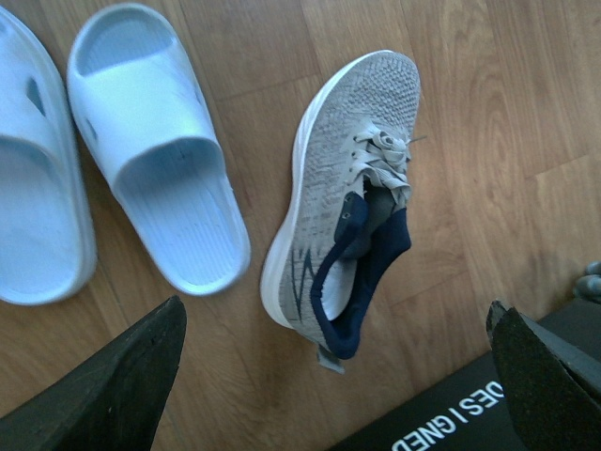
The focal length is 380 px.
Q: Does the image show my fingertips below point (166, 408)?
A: no
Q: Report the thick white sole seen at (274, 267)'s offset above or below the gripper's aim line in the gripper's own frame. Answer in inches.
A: down by 4.8 inches
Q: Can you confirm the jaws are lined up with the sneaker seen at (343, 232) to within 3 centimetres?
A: no
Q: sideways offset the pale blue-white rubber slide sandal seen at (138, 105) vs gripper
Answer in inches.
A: left by 4.8 inches
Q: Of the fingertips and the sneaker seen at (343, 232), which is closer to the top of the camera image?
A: the sneaker seen at (343, 232)
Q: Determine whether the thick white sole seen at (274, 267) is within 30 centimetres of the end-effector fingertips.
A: yes
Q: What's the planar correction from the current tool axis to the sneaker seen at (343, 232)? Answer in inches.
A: right by 0.8 inches, down by 2.5 inches
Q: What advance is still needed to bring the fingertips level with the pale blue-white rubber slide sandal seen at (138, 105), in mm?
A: 194 millimetres
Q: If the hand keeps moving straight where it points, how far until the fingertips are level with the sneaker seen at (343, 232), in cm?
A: 14.8 centimetres
